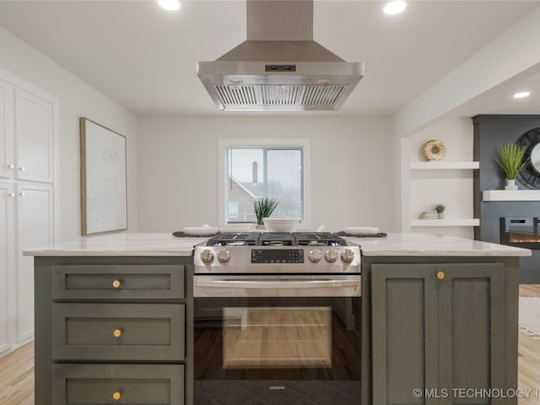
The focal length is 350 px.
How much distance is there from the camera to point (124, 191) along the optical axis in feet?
15.4

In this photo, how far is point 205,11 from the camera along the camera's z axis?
2.42 m

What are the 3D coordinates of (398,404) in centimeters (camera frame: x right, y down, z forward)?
(59, 93, 159)

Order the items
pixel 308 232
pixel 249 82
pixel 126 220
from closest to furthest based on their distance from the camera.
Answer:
pixel 249 82, pixel 308 232, pixel 126 220

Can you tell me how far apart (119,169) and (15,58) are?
1.84 meters

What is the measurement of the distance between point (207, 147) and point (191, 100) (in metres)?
0.93

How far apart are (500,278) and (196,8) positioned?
2414 millimetres

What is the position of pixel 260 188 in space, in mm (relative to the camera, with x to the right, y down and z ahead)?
(-139, -215, 5286)

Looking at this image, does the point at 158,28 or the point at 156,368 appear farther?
the point at 158,28

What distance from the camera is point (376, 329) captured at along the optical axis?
159 centimetres

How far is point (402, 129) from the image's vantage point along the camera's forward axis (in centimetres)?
466

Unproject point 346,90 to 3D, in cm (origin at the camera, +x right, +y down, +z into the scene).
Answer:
(46, -66, 206)

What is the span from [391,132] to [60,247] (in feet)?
15.0

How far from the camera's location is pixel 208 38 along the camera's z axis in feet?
9.18

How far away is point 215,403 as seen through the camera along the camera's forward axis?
1.65 m

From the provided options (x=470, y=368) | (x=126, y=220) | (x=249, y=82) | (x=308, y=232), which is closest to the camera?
(x=470, y=368)

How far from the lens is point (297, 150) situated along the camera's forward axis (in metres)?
5.28

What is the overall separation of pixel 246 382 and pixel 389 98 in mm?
3719

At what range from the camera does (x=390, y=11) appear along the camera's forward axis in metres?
2.37

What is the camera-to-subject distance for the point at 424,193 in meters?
4.94

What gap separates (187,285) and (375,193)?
407cm

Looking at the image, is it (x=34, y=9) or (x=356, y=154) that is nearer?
(x=34, y=9)

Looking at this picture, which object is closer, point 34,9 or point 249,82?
point 249,82
